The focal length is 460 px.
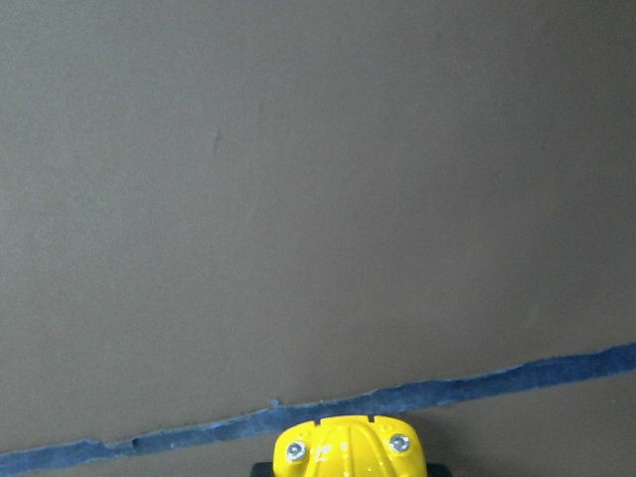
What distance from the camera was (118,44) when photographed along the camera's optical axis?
0.601 feet

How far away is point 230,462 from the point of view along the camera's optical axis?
0.550 ft

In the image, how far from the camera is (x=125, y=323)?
0.175m

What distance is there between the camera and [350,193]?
0.172m

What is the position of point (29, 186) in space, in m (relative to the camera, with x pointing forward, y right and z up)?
(0.181, -0.114, 0.022)

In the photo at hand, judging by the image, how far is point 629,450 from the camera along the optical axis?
159 mm

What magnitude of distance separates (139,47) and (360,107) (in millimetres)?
91

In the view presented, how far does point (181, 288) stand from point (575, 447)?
15.2cm

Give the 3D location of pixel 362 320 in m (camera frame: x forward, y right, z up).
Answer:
(0.168, 0.016, -0.029)

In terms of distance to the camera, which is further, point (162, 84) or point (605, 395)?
point (162, 84)

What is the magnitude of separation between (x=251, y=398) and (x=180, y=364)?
0.030 m

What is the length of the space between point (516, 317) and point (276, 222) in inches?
3.66

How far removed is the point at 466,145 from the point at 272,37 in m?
0.085

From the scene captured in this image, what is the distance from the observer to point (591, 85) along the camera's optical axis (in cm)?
16.9

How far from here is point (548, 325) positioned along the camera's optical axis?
0.164 m

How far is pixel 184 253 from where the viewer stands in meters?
0.175

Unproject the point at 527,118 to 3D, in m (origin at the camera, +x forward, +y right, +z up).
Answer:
(0.170, 0.077, 0.045)

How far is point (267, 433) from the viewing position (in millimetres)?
167

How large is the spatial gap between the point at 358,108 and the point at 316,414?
4.49 inches
